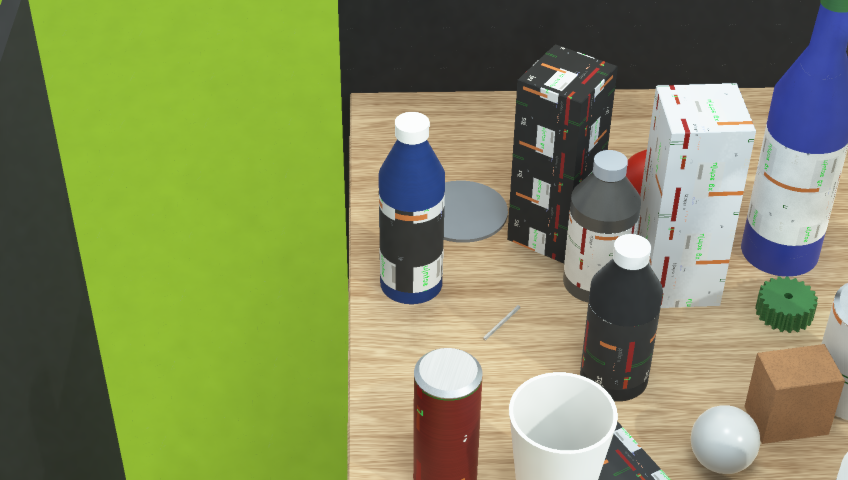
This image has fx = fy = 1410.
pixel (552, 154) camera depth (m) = 1.30
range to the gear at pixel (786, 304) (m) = 1.30
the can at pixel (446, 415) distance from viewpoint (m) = 1.08
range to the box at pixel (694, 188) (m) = 1.23
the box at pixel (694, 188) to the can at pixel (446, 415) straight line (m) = 0.32
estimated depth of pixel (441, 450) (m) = 1.11
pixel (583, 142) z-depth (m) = 1.29
